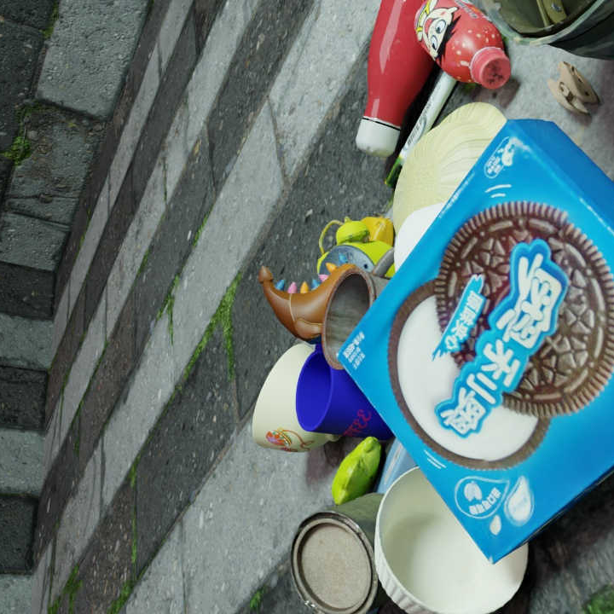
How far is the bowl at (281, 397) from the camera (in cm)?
83.2
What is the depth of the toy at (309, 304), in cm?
74.6
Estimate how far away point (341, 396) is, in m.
0.734
